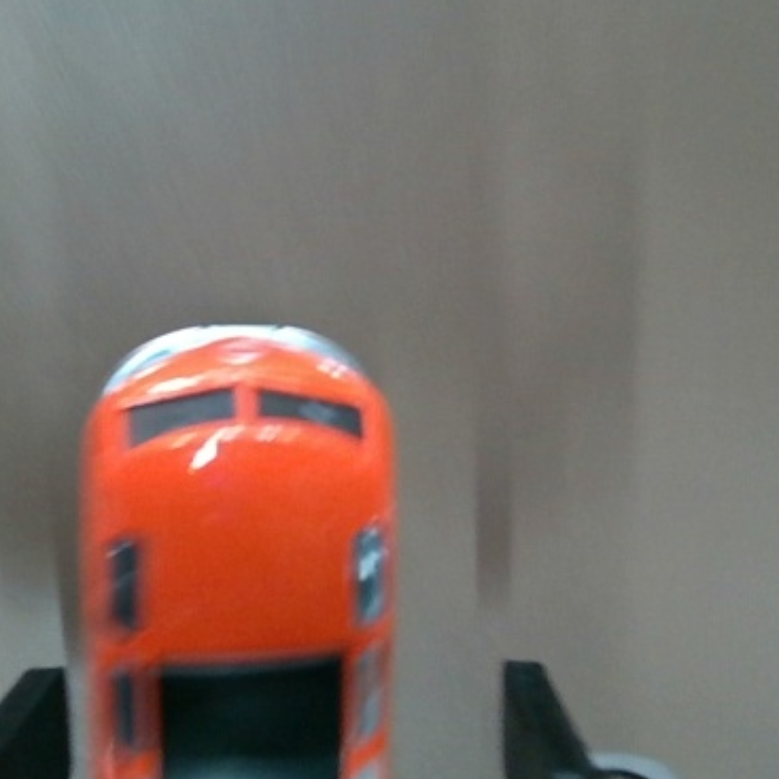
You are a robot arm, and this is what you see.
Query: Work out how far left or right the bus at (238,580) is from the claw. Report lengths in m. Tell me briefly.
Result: About 0.005 metres left, I think.
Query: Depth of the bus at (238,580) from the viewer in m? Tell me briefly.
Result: It's about 0.126 metres away.
